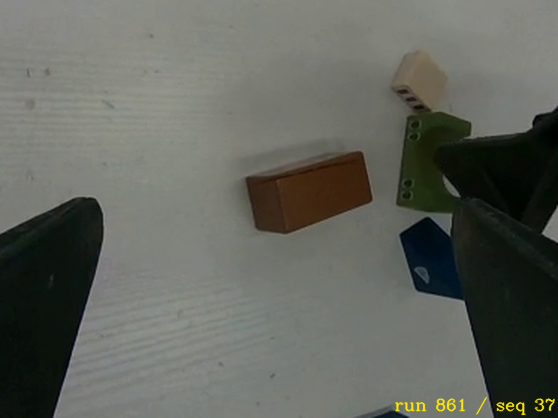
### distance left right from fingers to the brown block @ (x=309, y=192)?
Right 0.5 inches

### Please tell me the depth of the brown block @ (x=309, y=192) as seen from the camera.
11.8 inches

